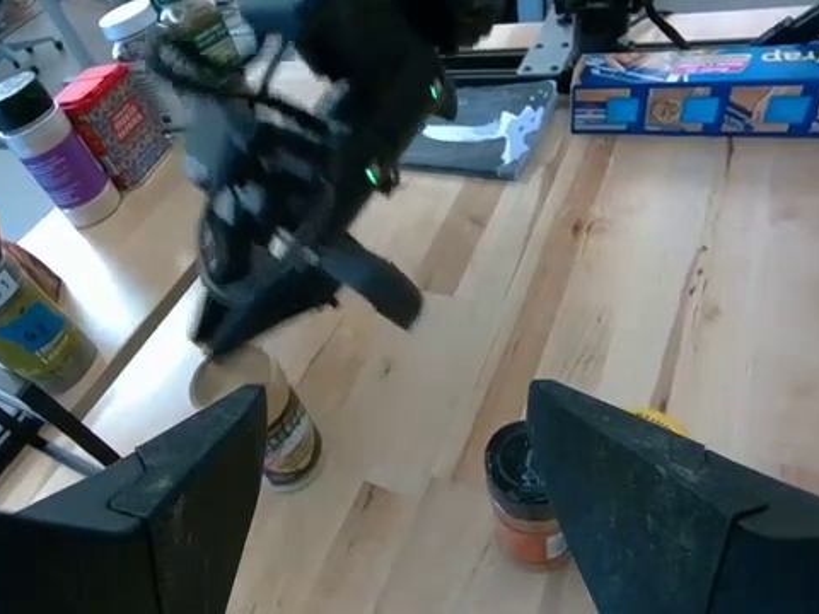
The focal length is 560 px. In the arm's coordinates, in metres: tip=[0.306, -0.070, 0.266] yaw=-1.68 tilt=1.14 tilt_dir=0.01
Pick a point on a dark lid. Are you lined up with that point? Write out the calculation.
Dark lid: pixel (516, 486)
Going straight down, the gripper lands: below the image
Error right in the image ≈ 0.033 m
Error up in the image ≈ 0.063 m
Image right, in the arm's axes = (cos(yaw), sin(yaw)) = (cos(-1.68), sin(-1.68)) = (-0.109, -0.994)
Image up, in the arm's axes = (-sin(yaw), cos(yaw)) = (0.994, -0.109)
Move = error right × image right + error up × image up = 0.033 × (-0.109, -0.994) + 0.063 × (0.994, -0.109) = (0.059, -0.040) m
Target = tip + move = (0.306, -0.070) + (0.059, -0.040) = (0.365, -0.110) m
Distance to move = √(0.059² + (-0.040)²) = 0.071 m
Lined up (within 0.02 m)? 0.071 ≥ 0.02, so no
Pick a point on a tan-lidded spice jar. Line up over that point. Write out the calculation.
Tan-lidded spice jar: pixel (246, 367)
Going straight down, the gripper lands: below the image
Error right in the image ≈ -0.109 m
Error up in the image ≈ 0.151 m
Image right, in the arm's axes = (cos(yaw), sin(yaw)) = (cos(-1.68), sin(-1.68)) = (-0.109, -0.994)
Image up, in the arm's axes = (-sin(yaw), cos(yaw)) = (0.994, -0.109)
Move = error right × image right + error up × image up = -0.109 × (-0.109, -0.994) + 0.151 × (0.994, -0.109) = (0.162, 0.092) m
Target = tip + move = (0.306, -0.070) + (0.162, 0.092) = (0.468, 0.022) m
Distance to move = √(0.162² + 0.092²) = 0.186 m
Lined up already (within 0.02 m)? 0.186 ≥ 0.02, so no
